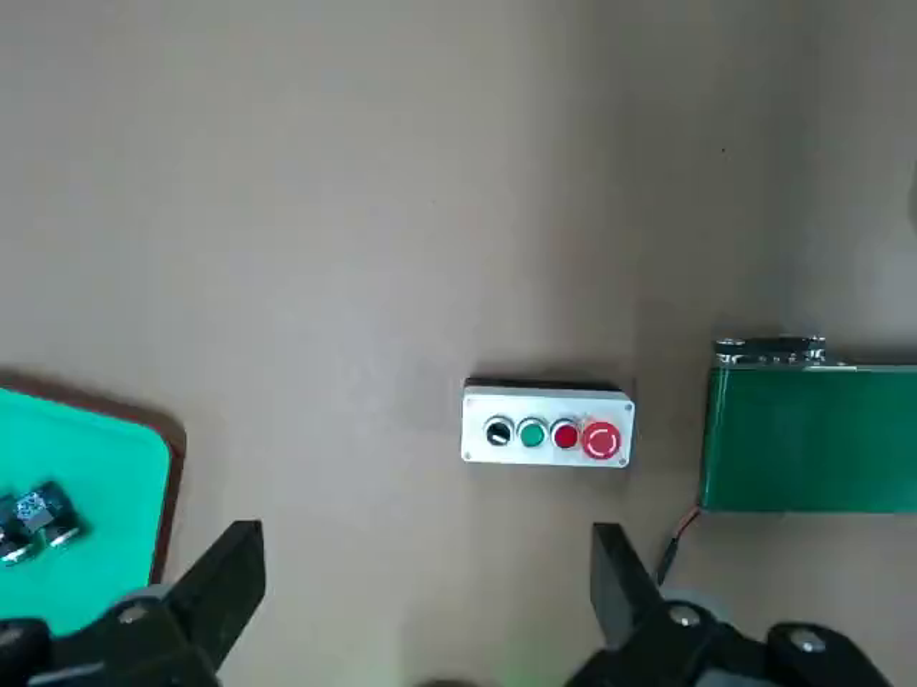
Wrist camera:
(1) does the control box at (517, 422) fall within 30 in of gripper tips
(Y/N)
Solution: Y.
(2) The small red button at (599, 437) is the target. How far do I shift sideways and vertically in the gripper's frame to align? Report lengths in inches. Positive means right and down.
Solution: [5.4, 3.2]
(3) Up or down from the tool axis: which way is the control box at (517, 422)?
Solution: down
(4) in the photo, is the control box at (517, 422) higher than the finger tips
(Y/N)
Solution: Y.
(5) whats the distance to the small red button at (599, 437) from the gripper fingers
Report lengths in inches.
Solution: 16.2
